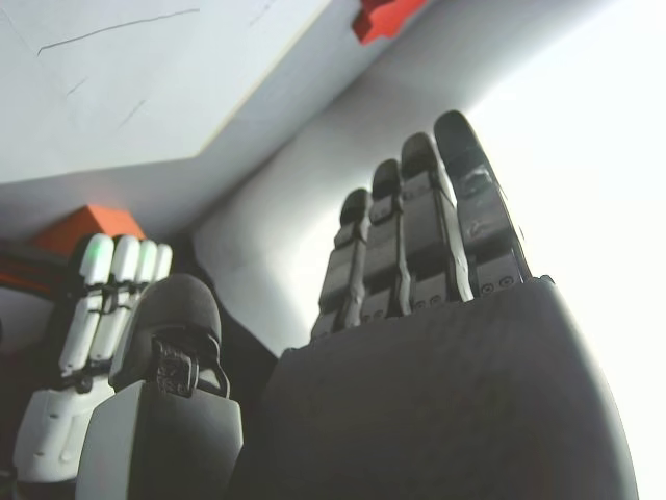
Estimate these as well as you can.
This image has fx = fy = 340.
From where the picture was taken, the point at 204,255 is about 47.3 cm away.
Measured from the camera, the point at 329,108 is 37.0 cm away.
The distance between the lens and the point at 21,182 is 18.0 cm.
Comparing the point at 251,42 with the point at 572,177, the nearer to the camera is the point at 251,42.
Of the point at 151,208 and the point at 80,146, the one nearer the lens is the point at 80,146.
The distance separating the point at 572,177 and the point at 80,146 is roughly 39.5 cm.
The segment joining the point at 21,182 and the point at 251,42 has a length of 14.8 cm.
